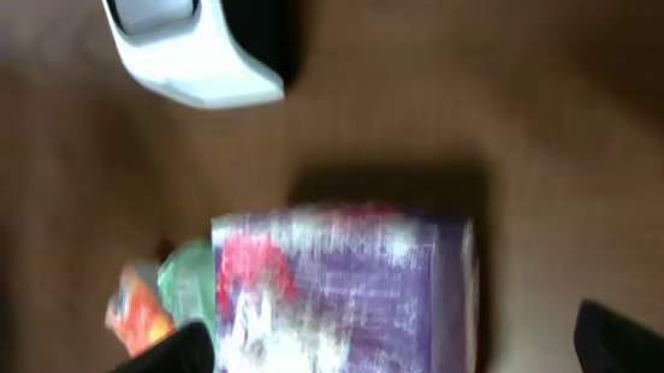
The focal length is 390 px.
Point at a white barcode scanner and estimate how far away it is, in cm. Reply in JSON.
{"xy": [194, 39], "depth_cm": 19.2}
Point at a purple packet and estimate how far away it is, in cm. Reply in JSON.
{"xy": [343, 309], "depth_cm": 15.8}
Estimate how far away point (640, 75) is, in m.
0.162
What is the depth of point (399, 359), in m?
0.152
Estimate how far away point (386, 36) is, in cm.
21.4
